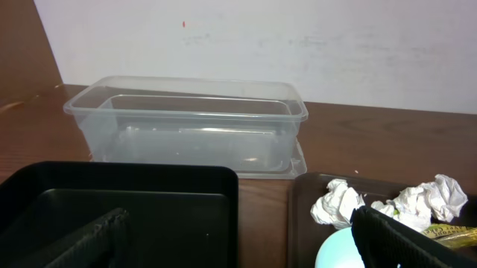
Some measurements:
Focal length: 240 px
Say whether the brown tray at x=308, y=234 is left of the gripper. Answer yes or no.
Answer: No.
Which side of the fingers is the black tray at x=177, y=198 on, and how far over, in centimetres? No need to be exact.
Answer: 8 cm left.
In its own camera frame, must the tool tip rise or drop to point straight at the brown tray at x=308, y=234?
Answer: Down.
Moving forward 32 cm along where it's aimed, does the hand stay short of the black tray at x=177, y=198? Answer yes or no.
Answer: No.
how far ahead of the gripper tips is the brown tray at x=308, y=234 along its axis
Give it in centimetres. No need to be exact.
Answer: About 13 cm.
